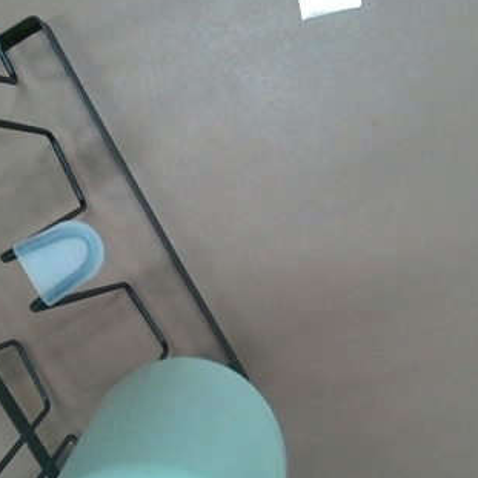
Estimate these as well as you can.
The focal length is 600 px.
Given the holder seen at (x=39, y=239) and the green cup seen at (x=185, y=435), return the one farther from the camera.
The farther one is the holder.
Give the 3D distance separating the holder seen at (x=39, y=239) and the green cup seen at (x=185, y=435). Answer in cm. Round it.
The distance is about 7 cm.
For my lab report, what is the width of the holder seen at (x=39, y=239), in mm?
Probably around 25 mm.
